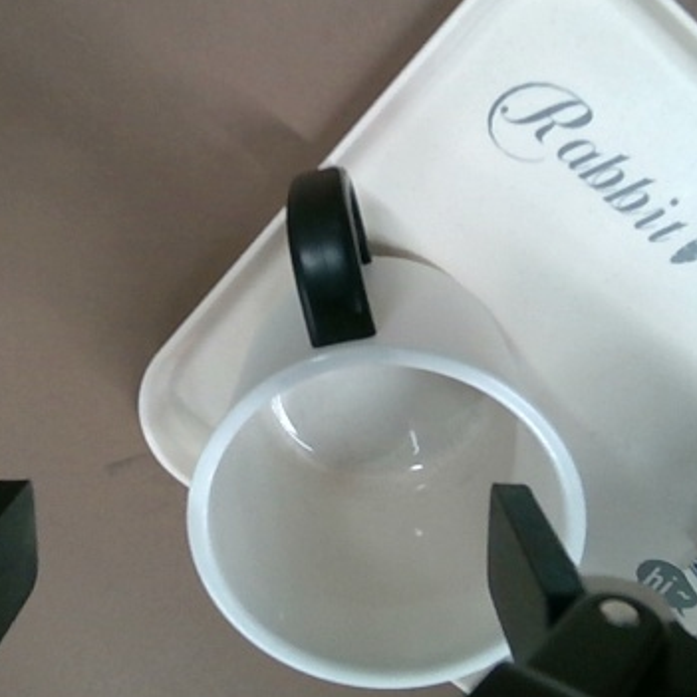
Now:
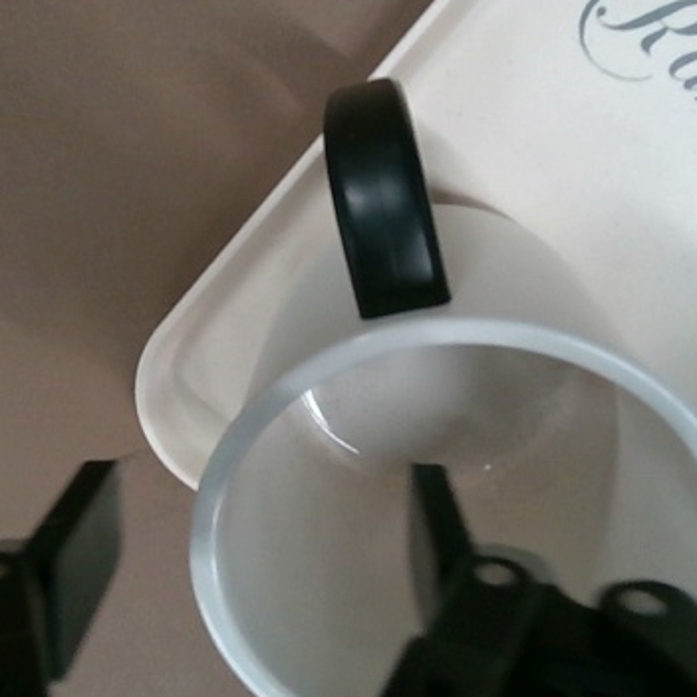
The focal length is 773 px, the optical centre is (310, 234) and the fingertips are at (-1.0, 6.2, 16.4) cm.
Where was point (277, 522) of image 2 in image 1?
[253, 505]
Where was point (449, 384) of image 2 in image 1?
[390, 397]
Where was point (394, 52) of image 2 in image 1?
[346, 139]
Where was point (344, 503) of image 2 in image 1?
[309, 495]
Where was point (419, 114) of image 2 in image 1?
[364, 187]
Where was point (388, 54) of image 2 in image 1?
[341, 140]
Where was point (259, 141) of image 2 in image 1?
[241, 204]
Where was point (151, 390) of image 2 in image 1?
[152, 403]
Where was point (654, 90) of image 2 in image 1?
[546, 169]
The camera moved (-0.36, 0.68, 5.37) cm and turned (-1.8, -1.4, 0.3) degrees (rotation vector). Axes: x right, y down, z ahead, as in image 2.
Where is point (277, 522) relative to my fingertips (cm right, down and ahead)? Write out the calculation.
In image 1: (253, 505)
Lens distortion: small
Without the rotation = (253, 505) rotated by (1.8, 1.4, -0.3) degrees = (274, 478)
Disparity in y = 478 − 522 = -44 px
Pixels from centre = 478 − 234 = 244 px
Depth = (focal length × move down − pixels from centre × move ahead) / disparity = (773 × 0.68 − 244 × 5.37) / (-44) = (525.64 − 1310.28) / (-44) = -784.64 / (-44) = 17.8 cm
Right of the camera = (x − centre x) × depth / focal length = (277 − 310) × 17.8 / 773 = -0.8 cm
Down from the camera = (y − centre y) × depth / focal length = (522 − 234) × 17.8 / 773 = 6.6 cm
Offset = (right, down, depth) − fingertips = (-0.8, 6.6, 17.8) − (-1.0, 6.2, 16.4) = (0.2, 0.4, 1.4) cm
Would closing now pinch that exact spot? maybe
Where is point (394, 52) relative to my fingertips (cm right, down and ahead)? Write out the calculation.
In image 1: (346, 139)
Lens distortion: small
Without the rotation = (346, 139) rotated by (1.8, 1.4, -0.3) degrees = (365, 114)
Disparity in y = 114 − 52 = 62 px
Pixels from centre = 114 − 234 = -120 px
Depth = (focal length × move down − pixels from centre × move ahead) / disparity = (773 × 0.68 − (-120) × 5.37) / 62 = (525.64 − (-644.4)) / 62 = 1170.04 / 62 = 18.9 cm
Right of the camera = (x − centre x) × depth / focal length = (394 − 310) × 18.9 / 773 = 2.1 cm
Down from the camera = (y − centre y) × depth / focal length = (52 − 234) × 18.9 / 773 = -4.4 cm
Offset = (right, down, depth) − fingertips = (2.1, -4.4, 18.9) − (-1.0, 6.2, 16.4) = (3.1, -10.6, 2.5) cm
Would closing now pinch that exact spot? no
